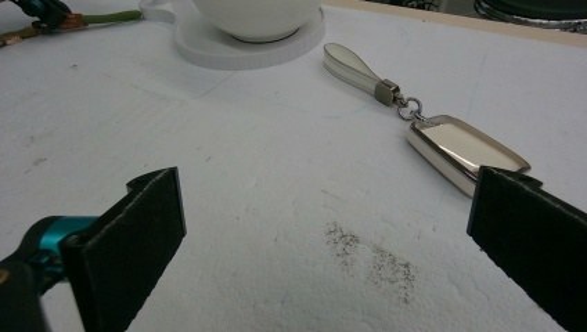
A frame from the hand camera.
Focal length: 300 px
Input: From where this photo was taken, how far away is the spot at <31, 65>? Roughly is fine. Answer in a sentence.
Output: The camera sees the spot at <31, 65> at a depth of 0.32m.
Input: How far back from the lens is the spot at <422, 21>? Roughly is fine. Answer in a sentence.
Output: The camera sees the spot at <422, 21> at a depth of 0.34m.
Input: Quick one: depth of the silver key fob at <464, 151>? Roughly is fine. Answer in a sentence.
Output: The silver key fob at <464, 151> appears at a camera distance of 0.18m.
Input: Which has the larger depth value, the spot at <245, 284> or the spot at <305, 148>? Answer in a sentence.
Output: Comparing the spot at <245, 284> with the spot at <305, 148>, the object at greater depth is the spot at <305, 148>.
